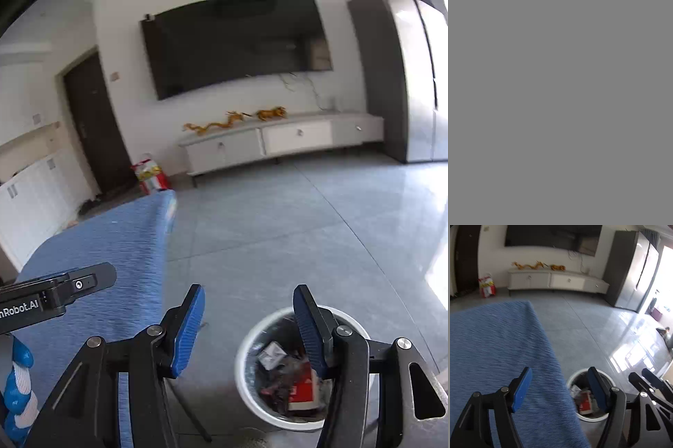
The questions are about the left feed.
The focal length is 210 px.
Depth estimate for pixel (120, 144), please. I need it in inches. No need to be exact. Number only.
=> 94
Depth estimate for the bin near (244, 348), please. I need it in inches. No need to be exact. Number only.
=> 13
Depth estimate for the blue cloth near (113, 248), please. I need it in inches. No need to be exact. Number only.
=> 14
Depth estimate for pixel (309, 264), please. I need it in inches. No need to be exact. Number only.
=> 31
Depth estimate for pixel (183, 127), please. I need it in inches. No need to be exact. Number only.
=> 65
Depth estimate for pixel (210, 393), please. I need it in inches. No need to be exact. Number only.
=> 19
